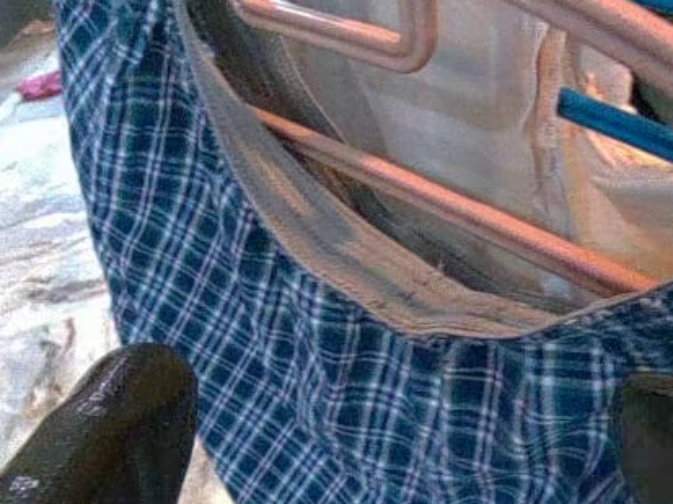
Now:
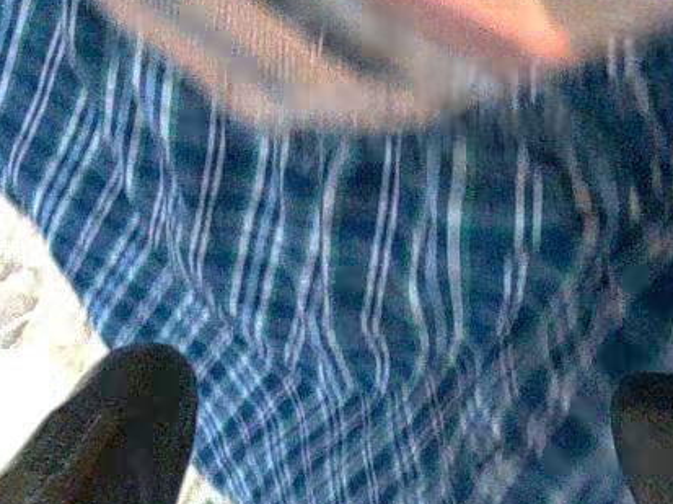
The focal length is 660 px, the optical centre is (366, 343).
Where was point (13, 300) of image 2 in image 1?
hidden
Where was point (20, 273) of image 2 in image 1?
hidden
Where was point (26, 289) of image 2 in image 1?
hidden
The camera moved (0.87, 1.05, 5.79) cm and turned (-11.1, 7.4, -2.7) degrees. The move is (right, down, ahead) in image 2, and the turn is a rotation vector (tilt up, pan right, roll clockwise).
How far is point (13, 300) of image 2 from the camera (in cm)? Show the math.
In image 1: hidden, so can't triangulate
Depth ≈ 85.7 cm
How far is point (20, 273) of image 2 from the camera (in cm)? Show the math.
In image 1: hidden, so can't triangulate
Depth ≈ 88.0 cm
